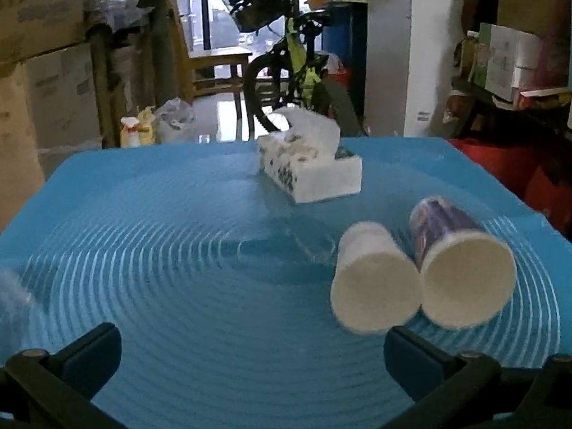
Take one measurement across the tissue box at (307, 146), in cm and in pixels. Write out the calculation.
True size ≈ 11.4 cm
Opposite edges: (300, 108), (318, 200)
Size in the image = √((318 - 300)² + (200 - 108)²) = 94 px
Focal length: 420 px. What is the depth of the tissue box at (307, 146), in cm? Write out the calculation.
Depth = focal length · true size / size in the image = 420 · 11.4 / 94 = 50.9 cm
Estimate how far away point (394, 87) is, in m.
1.659
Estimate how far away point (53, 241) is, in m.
0.426
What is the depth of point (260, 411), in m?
0.243
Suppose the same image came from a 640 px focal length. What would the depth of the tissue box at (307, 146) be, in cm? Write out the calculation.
Depth = focal length · true size / size in the image = 640 · 11.4 / 94 = 77.6 cm
